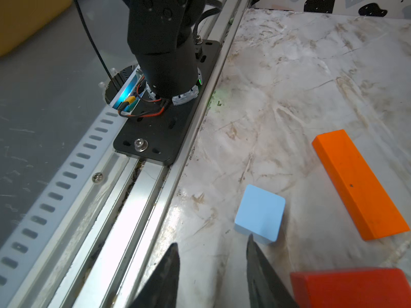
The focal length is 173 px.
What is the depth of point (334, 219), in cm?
14.5
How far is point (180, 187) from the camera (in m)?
0.168
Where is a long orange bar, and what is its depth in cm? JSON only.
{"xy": [358, 184], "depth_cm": 14.4}
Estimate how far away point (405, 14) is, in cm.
33.4
